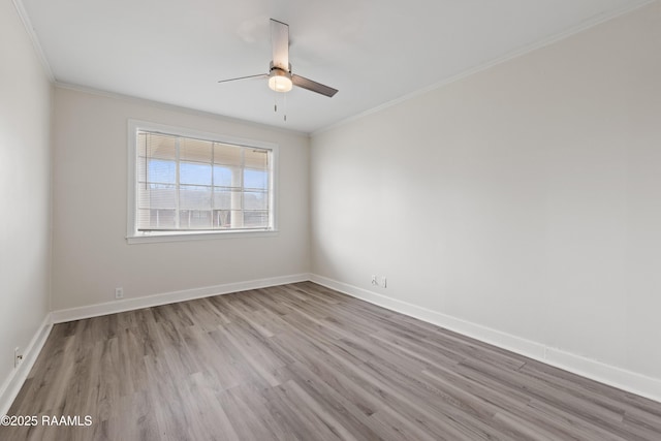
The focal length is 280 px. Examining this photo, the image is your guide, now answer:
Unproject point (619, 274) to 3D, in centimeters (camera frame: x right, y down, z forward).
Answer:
(209, 39, 204)

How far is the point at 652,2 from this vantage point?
74.5 inches

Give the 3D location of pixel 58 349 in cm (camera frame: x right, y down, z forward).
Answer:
(-244, 116, 253)

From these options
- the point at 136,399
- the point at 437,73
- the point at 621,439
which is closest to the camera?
the point at 621,439

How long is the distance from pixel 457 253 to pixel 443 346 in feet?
3.09

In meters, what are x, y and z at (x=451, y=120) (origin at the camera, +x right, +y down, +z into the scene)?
(1.30, -1.07, 3.02)

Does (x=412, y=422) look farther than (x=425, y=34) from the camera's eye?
No

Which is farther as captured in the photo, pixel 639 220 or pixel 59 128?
pixel 59 128

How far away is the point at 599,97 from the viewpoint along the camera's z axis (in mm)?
2104

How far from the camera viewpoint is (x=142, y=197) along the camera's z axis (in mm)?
3736

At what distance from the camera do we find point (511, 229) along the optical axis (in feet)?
8.45

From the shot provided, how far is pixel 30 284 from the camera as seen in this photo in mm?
2395

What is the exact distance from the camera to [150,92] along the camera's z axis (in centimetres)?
338

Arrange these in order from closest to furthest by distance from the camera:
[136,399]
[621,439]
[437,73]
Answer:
[621,439]
[136,399]
[437,73]

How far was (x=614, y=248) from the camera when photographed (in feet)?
6.76

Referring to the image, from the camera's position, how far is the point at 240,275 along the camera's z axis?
4.46 meters

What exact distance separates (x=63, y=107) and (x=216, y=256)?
97.0 inches

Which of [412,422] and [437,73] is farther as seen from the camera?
[437,73]

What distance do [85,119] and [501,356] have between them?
197 inches

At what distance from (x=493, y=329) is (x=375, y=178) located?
7.36ft

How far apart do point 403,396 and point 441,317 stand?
141 centimetres

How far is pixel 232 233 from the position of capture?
4.41 meters

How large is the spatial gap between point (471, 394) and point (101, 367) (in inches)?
111
